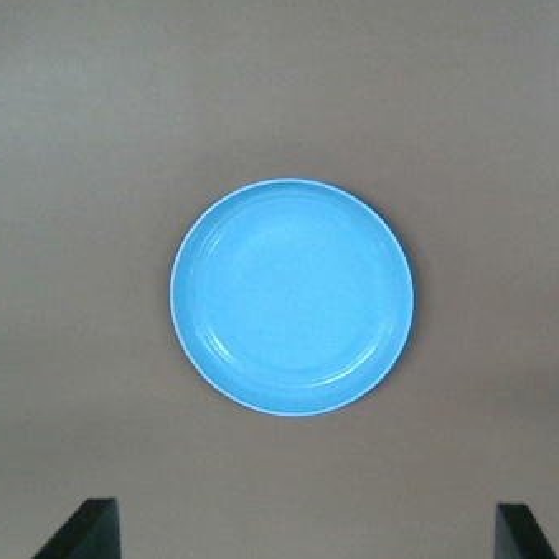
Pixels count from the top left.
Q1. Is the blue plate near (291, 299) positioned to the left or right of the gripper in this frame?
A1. Going by the photo, left.

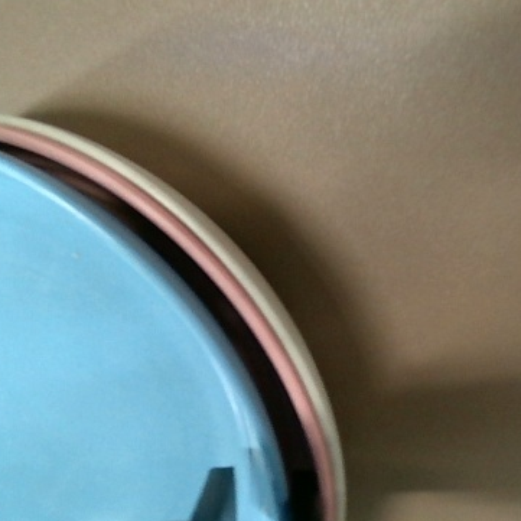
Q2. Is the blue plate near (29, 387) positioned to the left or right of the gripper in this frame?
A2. Going by the photo, left.

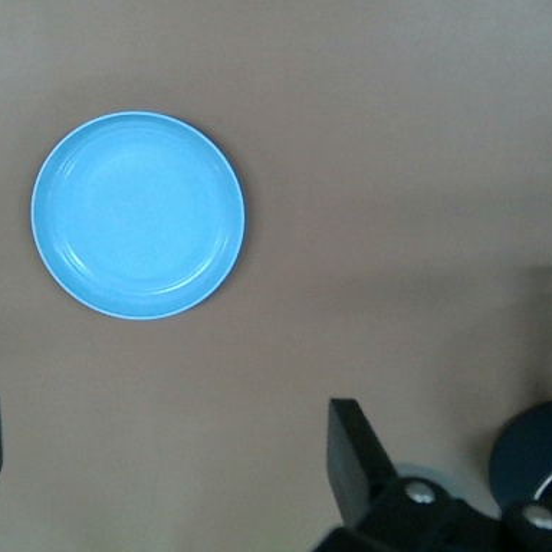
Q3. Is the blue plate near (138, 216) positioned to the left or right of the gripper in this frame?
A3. Going by the photo, left.

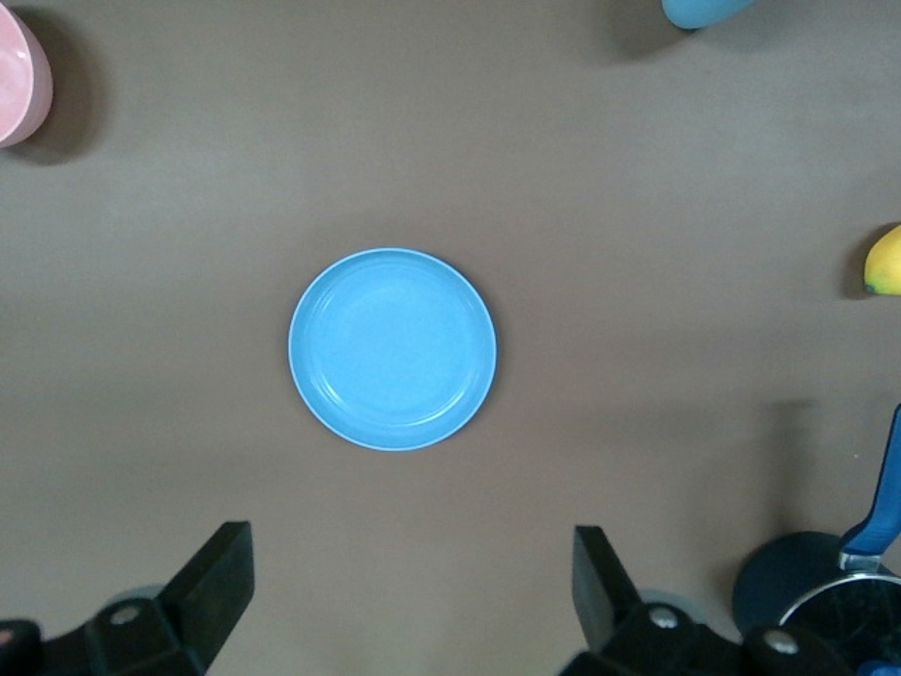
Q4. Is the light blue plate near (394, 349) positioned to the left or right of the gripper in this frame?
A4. Going by the photo, left.

